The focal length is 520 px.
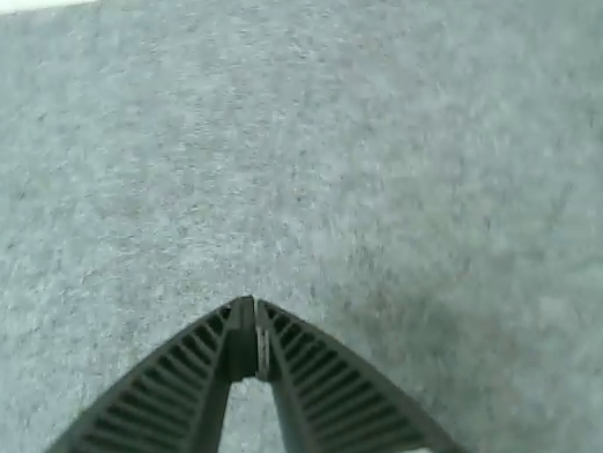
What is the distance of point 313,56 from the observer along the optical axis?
376mm

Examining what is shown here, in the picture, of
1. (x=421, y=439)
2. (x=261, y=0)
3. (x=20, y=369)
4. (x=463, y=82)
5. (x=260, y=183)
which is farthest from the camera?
(x=261, y=0)

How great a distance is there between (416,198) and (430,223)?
1.9 cm

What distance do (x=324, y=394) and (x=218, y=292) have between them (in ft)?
0.63

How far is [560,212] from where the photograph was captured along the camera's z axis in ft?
0.97

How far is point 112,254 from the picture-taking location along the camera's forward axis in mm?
297

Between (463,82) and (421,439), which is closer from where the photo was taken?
(421,439)

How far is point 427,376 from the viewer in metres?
0.25

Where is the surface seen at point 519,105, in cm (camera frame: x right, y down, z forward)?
(14.0, -7.8, 34.0)

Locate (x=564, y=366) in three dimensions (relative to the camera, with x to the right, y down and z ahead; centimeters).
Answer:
(12.4, 6.6, 25.2)

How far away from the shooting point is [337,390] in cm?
9.8

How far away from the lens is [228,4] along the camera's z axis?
0.42 m

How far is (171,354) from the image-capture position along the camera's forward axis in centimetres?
10.8

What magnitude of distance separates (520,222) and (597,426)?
10.8 cm

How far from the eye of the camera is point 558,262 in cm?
28.0

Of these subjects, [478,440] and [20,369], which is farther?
[20,369]

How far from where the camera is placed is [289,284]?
0.924 feet

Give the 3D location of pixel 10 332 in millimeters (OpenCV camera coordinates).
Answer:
(-156, 57, 276)

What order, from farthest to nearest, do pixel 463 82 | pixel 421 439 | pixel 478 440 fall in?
pixel 463 82
pixel 478 440
pixel 421 439

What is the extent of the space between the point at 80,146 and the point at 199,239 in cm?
11.5

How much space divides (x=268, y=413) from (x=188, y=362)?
0.15m

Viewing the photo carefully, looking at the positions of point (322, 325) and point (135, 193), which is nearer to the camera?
point (322, 325)

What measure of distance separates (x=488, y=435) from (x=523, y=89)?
22.2 centimetres
